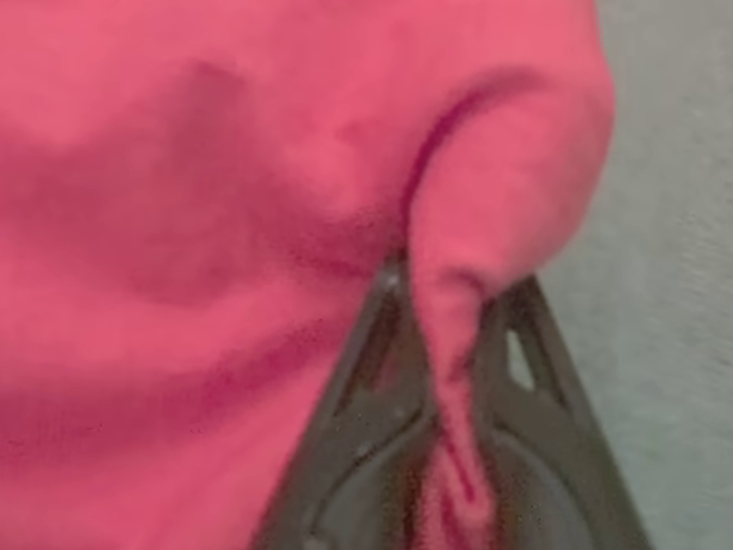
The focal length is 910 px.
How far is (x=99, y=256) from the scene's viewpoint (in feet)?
0.513

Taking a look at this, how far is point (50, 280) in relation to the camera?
15.5 centimetres

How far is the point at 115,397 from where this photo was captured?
0.449ft

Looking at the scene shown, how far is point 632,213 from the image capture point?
0.229 meters

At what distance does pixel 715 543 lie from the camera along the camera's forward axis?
19.5 centimetres

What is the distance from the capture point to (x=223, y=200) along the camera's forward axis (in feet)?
0.503
